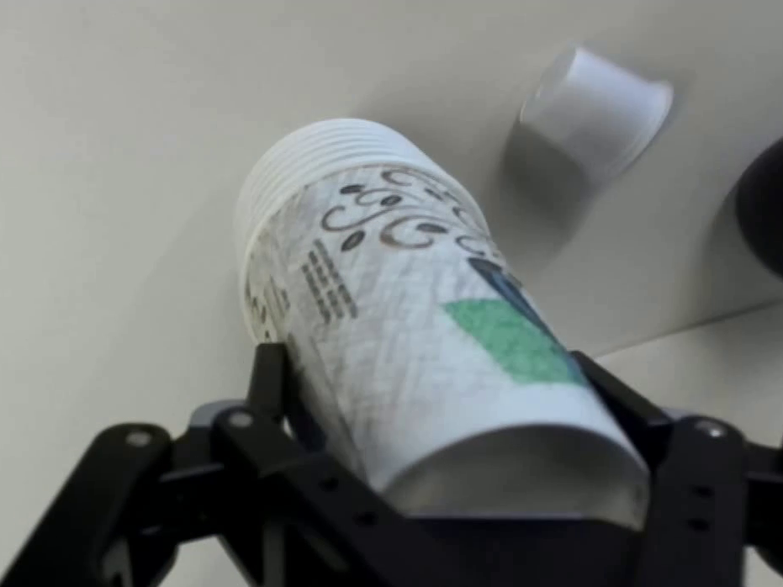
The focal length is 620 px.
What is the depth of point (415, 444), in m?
0.105
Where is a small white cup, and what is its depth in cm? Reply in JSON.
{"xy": [595, 110], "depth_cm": 26.7}
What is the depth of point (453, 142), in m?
0.298
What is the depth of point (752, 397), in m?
0.380
